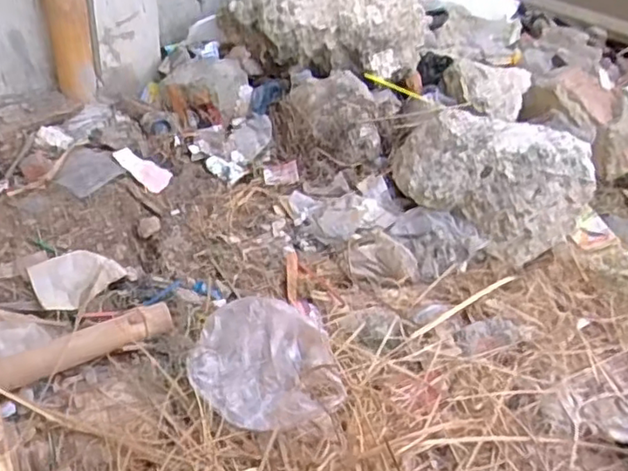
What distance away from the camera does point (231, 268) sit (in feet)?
3.525

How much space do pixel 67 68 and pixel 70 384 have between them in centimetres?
80.3

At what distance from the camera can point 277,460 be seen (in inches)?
30.56

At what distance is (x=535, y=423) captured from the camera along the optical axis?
0.932m

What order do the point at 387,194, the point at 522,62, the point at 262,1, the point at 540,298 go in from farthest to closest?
the point at 522,62, the point at 262,1, the point at 387,194, the point at 540,298

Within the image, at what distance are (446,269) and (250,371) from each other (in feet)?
1.516

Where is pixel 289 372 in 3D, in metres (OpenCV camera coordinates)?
(-0.036, 0.194, 0.860)

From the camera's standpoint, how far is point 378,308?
3.374 feet

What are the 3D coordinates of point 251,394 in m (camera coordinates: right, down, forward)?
(-0.087, 0.219, 0.836)

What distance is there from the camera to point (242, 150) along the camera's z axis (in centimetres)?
134.5

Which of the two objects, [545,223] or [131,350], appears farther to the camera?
[545,223]

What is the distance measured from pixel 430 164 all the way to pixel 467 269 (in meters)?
0.209

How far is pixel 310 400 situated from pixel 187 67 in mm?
918

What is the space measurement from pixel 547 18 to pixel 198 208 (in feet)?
4.262

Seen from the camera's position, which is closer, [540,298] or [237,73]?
[540,298]

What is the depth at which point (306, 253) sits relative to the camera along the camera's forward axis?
45.56 inches

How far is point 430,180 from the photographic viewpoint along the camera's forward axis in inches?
46.44

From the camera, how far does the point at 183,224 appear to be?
3.799 ft

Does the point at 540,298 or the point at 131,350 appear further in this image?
the point at 540,298

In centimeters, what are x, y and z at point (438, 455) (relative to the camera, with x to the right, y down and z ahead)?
(17.2, 30.9, 87.4)

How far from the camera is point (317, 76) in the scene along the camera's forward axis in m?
1.424

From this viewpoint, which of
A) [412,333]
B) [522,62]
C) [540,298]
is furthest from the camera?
[522,62]

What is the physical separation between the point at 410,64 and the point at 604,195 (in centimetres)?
49.1
